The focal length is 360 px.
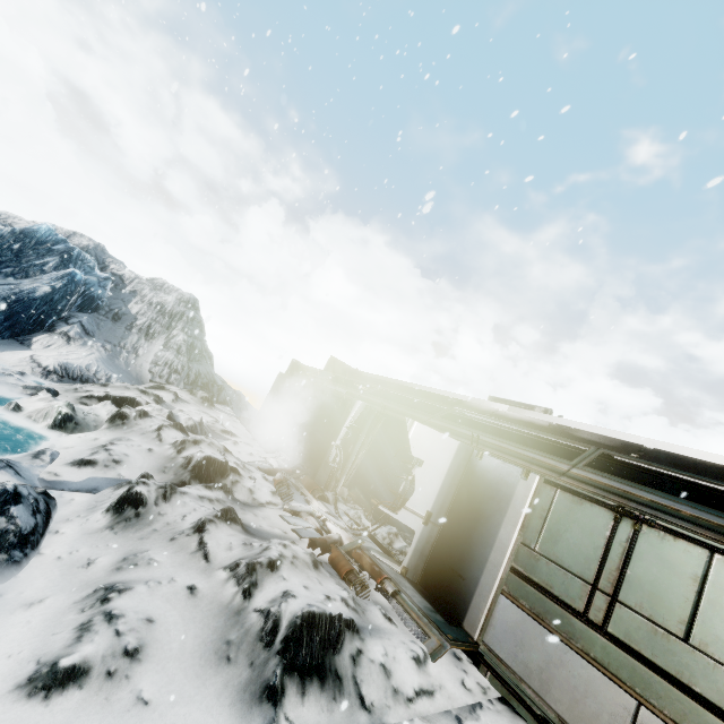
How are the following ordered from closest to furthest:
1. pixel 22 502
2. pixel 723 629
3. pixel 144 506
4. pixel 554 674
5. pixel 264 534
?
pixel 723 629
pixel 554 674
pixel 22 502
pixel 144 506
pixel 264 534

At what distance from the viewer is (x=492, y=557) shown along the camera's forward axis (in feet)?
19.3

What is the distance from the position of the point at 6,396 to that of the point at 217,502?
24.2 feet

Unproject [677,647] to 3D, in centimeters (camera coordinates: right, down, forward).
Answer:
(332, 301, 381)

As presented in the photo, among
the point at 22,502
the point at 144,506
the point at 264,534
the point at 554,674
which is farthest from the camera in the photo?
the point at 264,534

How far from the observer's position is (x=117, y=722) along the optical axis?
2982 mm

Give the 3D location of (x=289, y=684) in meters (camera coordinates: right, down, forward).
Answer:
(-0.74, 3.29, 3.69)

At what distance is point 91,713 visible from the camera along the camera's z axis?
2980mm

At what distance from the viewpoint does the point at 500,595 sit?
17.6 feet

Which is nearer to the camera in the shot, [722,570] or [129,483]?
[722,570]

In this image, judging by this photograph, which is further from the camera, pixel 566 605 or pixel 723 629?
pixel 566 605

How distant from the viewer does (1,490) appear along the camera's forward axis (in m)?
4.65

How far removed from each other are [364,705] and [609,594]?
3161 mm

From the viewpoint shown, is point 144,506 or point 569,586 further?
point 144,506

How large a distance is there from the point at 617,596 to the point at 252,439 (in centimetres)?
1214

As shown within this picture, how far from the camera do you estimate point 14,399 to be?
9.55 metres

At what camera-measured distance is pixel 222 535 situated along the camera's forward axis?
5.36 metres

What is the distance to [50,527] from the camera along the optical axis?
5.29 m

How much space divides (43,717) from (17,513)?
278cm

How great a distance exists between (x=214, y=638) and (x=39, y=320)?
53.6 ft

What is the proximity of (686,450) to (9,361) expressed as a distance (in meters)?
18.5

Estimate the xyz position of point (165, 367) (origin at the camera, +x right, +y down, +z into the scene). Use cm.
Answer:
(-949, 25, 1750)

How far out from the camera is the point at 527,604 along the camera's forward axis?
5.05 m
